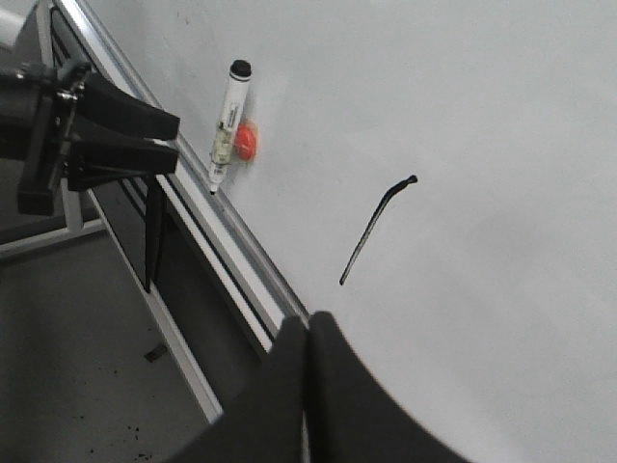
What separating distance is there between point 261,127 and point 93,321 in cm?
105.6

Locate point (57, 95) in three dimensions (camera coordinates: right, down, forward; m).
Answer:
(-0.165, -0.081, 0.309)

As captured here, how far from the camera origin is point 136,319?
125.0 centimetres

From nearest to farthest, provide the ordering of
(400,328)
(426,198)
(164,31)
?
(426,198), (400,328), (164,31)

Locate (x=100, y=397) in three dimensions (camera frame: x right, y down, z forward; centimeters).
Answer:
(-49.0, 40.8, 110.3)

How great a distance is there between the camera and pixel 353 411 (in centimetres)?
7.2

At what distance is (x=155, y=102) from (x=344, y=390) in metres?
0.502

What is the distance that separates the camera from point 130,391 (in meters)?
1.130

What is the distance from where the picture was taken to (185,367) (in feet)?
2.540

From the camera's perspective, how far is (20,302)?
120.4 centimetres

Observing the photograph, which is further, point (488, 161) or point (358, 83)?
point (358, 83)

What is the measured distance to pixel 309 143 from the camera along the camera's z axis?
0.320m

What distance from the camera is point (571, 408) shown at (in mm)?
220

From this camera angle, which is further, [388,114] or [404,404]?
[404,404]

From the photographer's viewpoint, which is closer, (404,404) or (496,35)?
(496,35)

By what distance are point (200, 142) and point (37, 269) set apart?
1046 millimetres

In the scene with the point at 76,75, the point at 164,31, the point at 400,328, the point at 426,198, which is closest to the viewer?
the point at 426,198

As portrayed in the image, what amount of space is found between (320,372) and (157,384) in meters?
1.194

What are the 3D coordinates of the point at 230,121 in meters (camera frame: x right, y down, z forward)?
(-0.061, -0.076, 0.357)

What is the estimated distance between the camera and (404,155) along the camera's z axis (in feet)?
0.839

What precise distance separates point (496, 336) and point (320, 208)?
5.60 inches

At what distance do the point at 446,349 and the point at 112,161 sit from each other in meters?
0.251

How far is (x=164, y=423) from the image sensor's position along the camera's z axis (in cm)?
110.1
